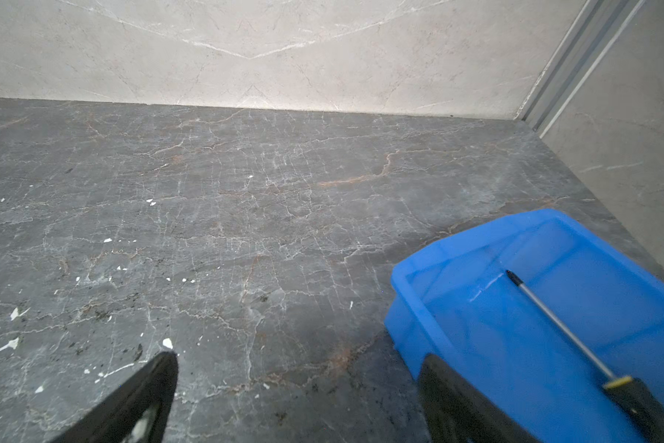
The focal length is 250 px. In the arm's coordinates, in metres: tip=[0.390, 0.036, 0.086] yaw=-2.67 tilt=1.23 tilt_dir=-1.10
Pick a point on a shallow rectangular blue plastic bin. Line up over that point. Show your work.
Shallow rectangular blue plastic bin: pixel (462, 314)
Spot straight below the gripper: (299, 403)
Error right in the picture: about 0.120 m
Error up in the picture: about 0.048 m
Picture right, in the arm's axes = (cos(yaw), sin(yaw)) = (cos(-2.67), sin(-2.67)) = (-0.891, -0.454)
Picture up, in the arm's axes = (-sin(yaw), cos(yaw)) = (0.454, -0.891)
Move = error right * picture right + error up * picture up = 0.120 * (-0.891, -0.454) + 0.048 * (0.454, -0.891) = (-0.085, -0.097) m
Target = tip + move = (0.390, 0.036) + (-0.085, -0.097) = (0.305, -0.061) m
Distance to move = sqrt((-0.085)^2 + (-0.097)^2) = 0.129 m
Lined up before the move (within 0.02 m)? 0.129 >= 0.02, so no
